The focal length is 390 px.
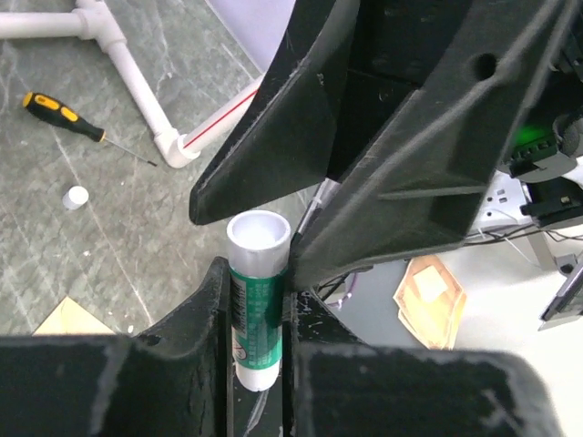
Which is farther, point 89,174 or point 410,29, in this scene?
point 89,174

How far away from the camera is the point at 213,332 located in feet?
0.27

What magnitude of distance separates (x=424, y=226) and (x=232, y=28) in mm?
686

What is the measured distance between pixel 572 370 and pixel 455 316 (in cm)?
69.2

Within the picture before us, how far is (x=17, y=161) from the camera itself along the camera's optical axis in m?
0.39

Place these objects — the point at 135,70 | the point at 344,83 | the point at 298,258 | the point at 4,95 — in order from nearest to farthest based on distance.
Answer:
the point at 298,258 < the point at 344,83 < the point at 4,95 < the point at 135,70

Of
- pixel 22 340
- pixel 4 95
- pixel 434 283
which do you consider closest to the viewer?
pixel 22 340

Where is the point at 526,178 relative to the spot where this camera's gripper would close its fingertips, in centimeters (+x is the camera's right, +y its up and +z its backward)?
(16.7, 4.5, -11.6)

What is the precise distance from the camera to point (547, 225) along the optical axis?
1.519 ft

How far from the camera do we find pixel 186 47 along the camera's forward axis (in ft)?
2.03

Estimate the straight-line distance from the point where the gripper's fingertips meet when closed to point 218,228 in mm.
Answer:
420

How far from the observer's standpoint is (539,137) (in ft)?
0.77

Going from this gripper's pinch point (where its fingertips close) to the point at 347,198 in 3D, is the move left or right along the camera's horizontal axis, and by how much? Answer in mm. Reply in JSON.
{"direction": "right", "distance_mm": 25}

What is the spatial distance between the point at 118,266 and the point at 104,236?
37 millimetres

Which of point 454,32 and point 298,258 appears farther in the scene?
point 454,32

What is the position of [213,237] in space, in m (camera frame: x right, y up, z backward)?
(-0.109, -0.026, -0.549)

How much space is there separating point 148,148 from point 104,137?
0.06 metres

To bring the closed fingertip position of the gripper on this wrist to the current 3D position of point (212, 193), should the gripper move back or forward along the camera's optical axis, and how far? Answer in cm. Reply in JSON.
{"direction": "back", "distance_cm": 2.1}

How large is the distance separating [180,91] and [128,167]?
0.547ft

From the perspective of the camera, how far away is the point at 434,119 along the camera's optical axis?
109 mm

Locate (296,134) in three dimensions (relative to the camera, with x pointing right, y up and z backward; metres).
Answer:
(0.002, 0.032, -0.150)

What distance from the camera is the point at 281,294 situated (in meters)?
0.10

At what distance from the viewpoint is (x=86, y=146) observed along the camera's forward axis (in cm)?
45.1

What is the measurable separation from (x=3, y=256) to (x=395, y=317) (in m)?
0.71

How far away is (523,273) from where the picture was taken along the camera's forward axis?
1.07m

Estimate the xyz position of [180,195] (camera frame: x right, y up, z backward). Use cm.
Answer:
(-15.0, 3.1, -52.9)

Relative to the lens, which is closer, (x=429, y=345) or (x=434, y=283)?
(x=429, y=345)
